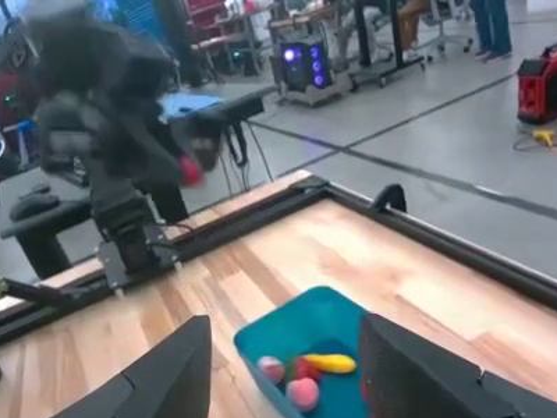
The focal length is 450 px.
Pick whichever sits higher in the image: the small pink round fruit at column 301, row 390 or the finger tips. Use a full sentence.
The finger tips are higher in the image.
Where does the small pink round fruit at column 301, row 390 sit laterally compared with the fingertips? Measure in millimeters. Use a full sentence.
The side-to-side move that centers the gripper on the small pink round fruit at column 301, row 390 is 47 millimeters right.
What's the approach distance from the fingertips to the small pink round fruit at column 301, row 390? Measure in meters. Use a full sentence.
The axial distance from the jaws to the small pink round fruit at column 301, row 390 is 0.270 meters.
